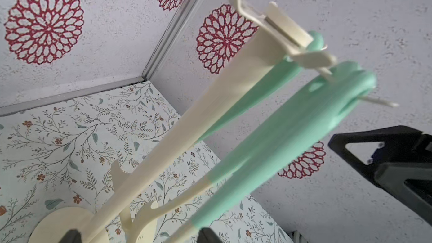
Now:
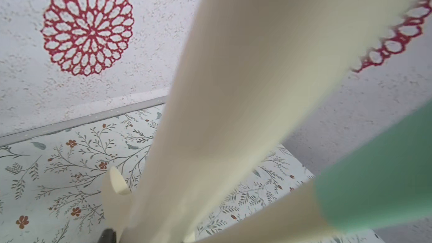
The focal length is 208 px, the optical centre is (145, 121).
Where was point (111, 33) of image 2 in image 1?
[64, 30]
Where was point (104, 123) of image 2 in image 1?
[54, 107]
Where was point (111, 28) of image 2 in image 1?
[64, 27]
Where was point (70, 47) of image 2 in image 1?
[28, 40]
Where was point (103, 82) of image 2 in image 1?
[53, 70]
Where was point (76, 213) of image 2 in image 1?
[41, 178]
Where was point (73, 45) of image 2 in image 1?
[31, 38]
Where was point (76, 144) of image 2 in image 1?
[31, 124]
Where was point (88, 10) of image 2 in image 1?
[47, 10]
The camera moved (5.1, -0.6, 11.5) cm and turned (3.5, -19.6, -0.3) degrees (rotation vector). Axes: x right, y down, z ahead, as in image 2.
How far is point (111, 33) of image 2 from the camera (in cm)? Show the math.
Same point in image 1: (64, 30)
Lens distortion: small, but non-square pixels can throw off triangulation
Depth by eye ~ 37.7 cm
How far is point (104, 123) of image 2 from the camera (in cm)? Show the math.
Same point in image 1: (54, 107)
Lens distortion: small
Corrected for the turn = (54, 107) rotated by (-3.5, 19.6, 0.3) degrees = (131, 120)
Disparity in x = 131 - 104 = 27 px
Pixels from centre = 131 - 145 = -14 px
Depth = (focal length * move right - pixels from centre * move ahead) / disparity = (208 * 5.1 - (-14) * 11.5) / 27 = (1060.8 - (-161)) / 27 = 1221.8 / 27 = 45.3 cm
